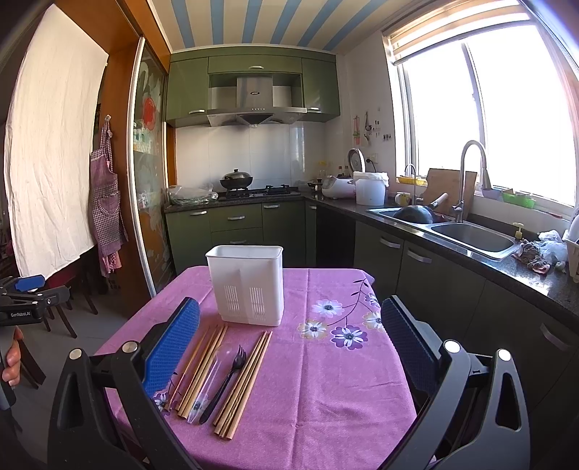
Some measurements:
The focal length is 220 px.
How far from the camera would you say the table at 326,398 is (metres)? It's 0.264 m away.
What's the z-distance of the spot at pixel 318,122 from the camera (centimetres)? The camera is 239.5 cm from the spot at pixel 318,122.
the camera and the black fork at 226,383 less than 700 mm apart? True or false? true
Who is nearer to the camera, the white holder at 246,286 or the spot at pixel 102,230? the white holder at 246,286
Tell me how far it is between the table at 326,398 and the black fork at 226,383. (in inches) About 6.2 in.
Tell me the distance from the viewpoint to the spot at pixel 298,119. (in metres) About 2.130 m from the camera.
